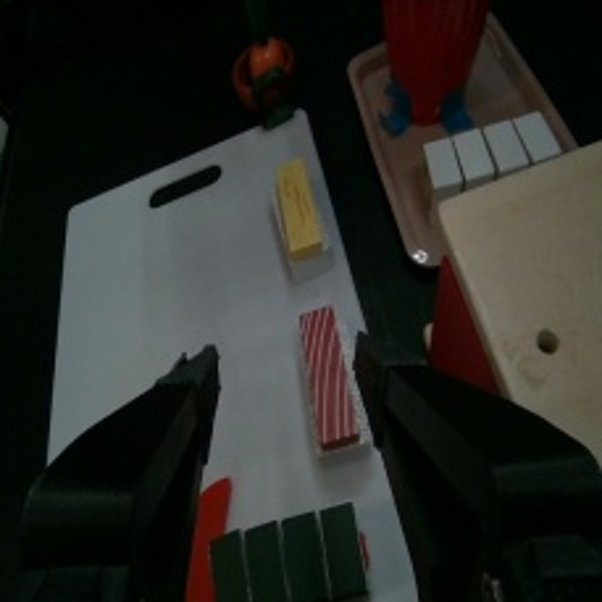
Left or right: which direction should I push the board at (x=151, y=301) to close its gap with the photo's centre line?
right
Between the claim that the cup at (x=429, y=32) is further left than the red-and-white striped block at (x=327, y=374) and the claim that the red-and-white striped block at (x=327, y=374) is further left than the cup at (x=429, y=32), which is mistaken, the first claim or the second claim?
the first claim
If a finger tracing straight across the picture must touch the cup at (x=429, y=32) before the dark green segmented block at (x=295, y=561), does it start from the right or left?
right
